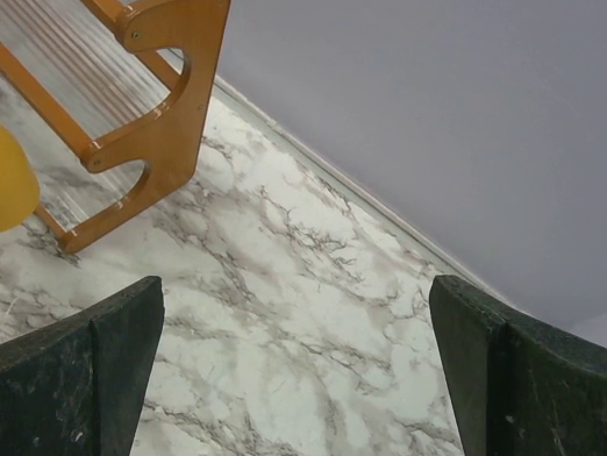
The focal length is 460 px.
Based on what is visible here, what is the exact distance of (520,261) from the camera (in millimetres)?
662

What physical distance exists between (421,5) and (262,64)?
0.864 ft

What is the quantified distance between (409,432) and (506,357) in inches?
21.04

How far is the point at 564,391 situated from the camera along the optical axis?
0.071 meters

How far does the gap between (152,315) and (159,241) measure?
46.3 cm

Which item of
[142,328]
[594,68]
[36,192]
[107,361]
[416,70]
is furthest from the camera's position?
[416,70]

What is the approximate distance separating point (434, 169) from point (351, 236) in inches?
5.99

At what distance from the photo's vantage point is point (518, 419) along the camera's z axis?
0.286 feet

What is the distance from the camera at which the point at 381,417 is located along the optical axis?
1.853 ft

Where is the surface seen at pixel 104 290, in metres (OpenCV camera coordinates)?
(-0.230, 0.072, 0.533)

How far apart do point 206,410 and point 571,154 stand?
1.656 feet

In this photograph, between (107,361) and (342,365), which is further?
(342,365)

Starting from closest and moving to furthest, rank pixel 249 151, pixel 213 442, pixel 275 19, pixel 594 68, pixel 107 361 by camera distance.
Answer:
pixel 107 361 → pixel 594 68 → pixel 213 442 → pixel 275 19 → pixel 249 151

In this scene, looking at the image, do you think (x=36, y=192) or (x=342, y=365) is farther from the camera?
(x=342, y=365)

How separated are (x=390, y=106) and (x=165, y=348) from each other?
41.2 cm

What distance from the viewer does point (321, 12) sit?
0.568 meters

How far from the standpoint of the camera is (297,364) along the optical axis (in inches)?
22.15

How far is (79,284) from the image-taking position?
1.735 ft

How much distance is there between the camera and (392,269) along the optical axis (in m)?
0.672

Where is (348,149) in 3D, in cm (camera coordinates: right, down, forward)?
(6.9, -12.0, 70.0)

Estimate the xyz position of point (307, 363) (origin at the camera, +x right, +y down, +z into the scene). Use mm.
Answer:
(5, 167, 567)

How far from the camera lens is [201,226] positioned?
0.609 metres

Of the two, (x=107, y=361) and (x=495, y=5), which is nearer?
(x=107, y=361)
